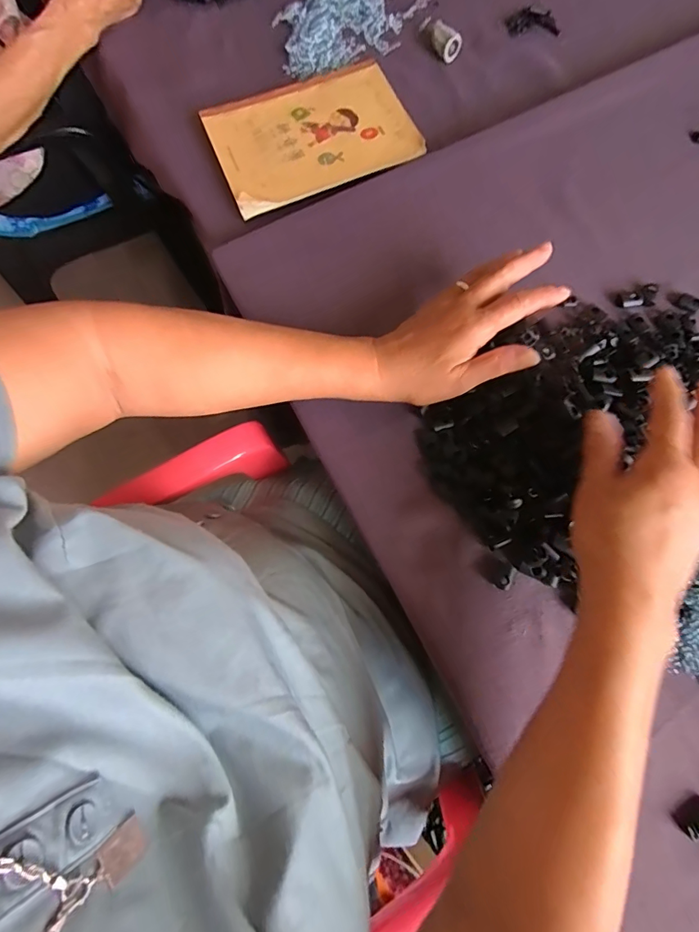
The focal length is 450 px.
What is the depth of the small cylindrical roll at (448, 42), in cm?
52.2
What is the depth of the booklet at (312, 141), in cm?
48.6
